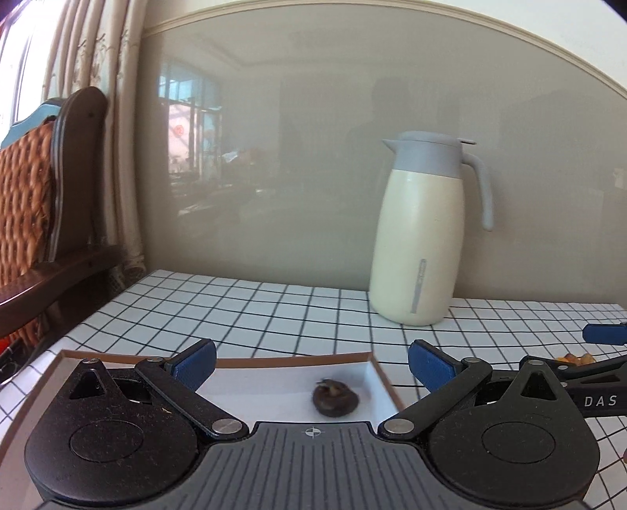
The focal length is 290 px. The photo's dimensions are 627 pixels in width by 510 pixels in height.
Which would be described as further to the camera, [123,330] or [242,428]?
[123,330]

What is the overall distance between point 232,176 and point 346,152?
213 mm

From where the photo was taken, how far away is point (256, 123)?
476 mm

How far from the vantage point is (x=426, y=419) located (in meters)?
0.063

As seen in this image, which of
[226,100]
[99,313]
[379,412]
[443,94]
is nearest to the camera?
[379,412]

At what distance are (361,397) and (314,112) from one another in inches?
17.52

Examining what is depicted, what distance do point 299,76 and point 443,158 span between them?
295 millimetres

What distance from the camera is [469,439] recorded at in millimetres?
51

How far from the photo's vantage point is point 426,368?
0.384 ft

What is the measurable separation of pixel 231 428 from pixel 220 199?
0.527 metres

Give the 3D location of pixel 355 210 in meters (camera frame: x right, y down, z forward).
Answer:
(0.074, -0.107, 0.507)

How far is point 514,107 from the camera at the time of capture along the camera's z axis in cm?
39.3

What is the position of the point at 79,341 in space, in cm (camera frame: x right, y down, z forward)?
(-32.5, 9.8, 30.4)

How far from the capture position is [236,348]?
13.64 inches

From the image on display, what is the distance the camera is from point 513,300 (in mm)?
514

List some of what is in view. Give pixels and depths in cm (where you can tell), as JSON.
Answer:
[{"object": "cream thermos jug", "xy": [421, 235], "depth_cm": 36.7}, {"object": "wooden chair", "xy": [47, 204]}, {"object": "shallow brown-rimmed box", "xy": [379, 374], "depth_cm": 25.3}]

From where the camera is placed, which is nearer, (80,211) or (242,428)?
(242,428)

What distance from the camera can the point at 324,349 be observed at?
0.356 metres
